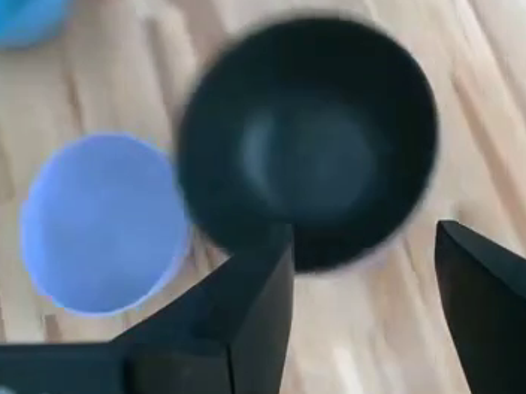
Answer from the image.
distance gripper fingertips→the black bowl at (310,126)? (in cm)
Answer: 26.2
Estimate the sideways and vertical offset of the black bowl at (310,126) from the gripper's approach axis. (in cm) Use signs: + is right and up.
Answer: (-2.2, -4.9)
